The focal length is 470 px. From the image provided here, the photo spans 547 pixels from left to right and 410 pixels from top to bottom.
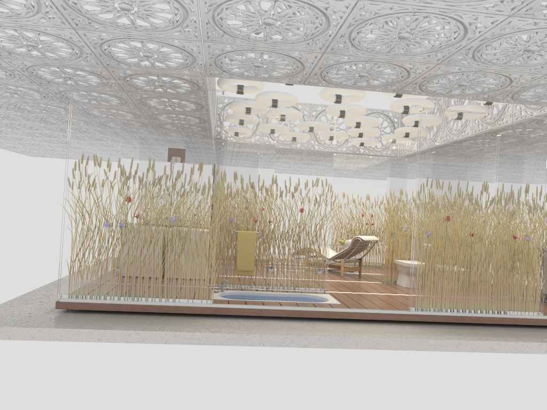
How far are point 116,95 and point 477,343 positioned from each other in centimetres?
508

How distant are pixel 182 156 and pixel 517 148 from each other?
4.31 metres

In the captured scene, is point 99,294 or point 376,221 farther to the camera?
point 376,221

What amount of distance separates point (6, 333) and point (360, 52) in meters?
4.58

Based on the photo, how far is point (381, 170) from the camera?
11138 millimetres

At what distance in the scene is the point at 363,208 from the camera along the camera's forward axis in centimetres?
1108

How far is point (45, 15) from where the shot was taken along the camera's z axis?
4232mm

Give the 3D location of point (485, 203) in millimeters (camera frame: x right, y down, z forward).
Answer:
(2745, -17, 6124)

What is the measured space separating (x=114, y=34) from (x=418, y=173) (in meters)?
3.89

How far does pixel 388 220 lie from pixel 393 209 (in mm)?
213

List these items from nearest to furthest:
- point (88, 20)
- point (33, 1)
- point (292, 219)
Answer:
point (33, 1), point (88, 20), point (292, 219)

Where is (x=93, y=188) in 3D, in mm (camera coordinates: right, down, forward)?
(-2125, -198, 5583)

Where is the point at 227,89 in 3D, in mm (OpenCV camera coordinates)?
(-705, -1778, 7316)

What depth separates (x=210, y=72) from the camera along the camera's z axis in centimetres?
568

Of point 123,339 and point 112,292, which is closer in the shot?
point 123,339

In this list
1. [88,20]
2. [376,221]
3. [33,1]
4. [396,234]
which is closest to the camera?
[33,1]

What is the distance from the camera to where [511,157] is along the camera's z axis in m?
6.17

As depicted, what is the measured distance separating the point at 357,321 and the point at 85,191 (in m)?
3.69

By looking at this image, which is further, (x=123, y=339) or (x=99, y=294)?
(x=99, y=294)

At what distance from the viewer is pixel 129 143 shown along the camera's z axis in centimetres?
563

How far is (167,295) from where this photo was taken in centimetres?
567

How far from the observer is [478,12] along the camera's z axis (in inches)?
144

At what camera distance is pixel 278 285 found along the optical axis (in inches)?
278
